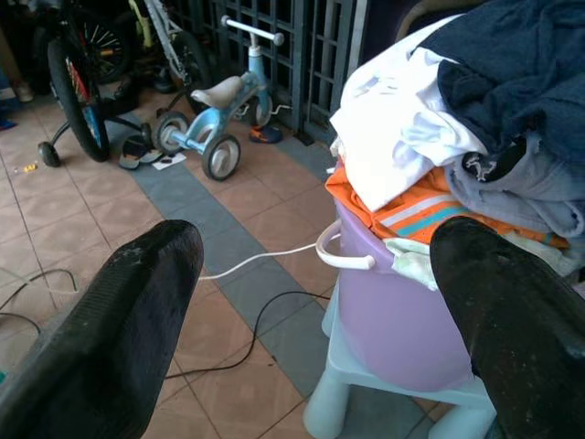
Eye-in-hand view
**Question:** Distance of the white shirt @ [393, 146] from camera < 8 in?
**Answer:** No.

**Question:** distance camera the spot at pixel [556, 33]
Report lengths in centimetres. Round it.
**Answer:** 33 cm, roughly.

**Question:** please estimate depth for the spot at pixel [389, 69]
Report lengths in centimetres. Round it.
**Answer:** Maybe 41 cm.

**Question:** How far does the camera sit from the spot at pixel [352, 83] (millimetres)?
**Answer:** It's roughly 560 mm from the lens.

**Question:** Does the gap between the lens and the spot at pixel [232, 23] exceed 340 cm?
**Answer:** No.

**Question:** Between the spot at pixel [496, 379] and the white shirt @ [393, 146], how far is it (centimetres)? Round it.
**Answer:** About 30 cm apart.

